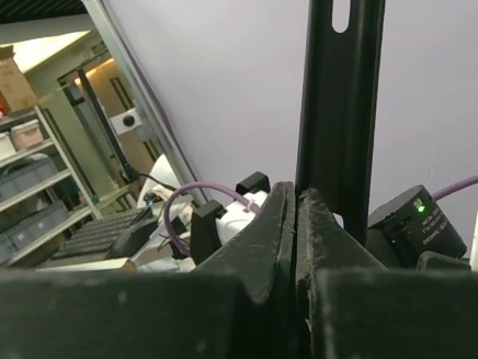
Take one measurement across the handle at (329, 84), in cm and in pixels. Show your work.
Actual size ≈ 2.1 cm
Edge pixels: (304, 82), (376, 88)
Size in pixels = √((376 - 304)² + (88 - 82)²) = 72 px
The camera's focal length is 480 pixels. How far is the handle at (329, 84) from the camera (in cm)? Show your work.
Distance from the camera = focal length · actual size / size in pixels = 480 · 2.1 / 72 = 14.0 cm
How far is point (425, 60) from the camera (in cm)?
74.2
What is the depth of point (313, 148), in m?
0.142
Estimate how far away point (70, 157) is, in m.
4.097
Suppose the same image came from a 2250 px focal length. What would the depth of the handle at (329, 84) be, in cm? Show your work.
Distance from the camera = focal length · actual size / size in pixels = 2250 · 2.1 / 72 = 65.6 cm
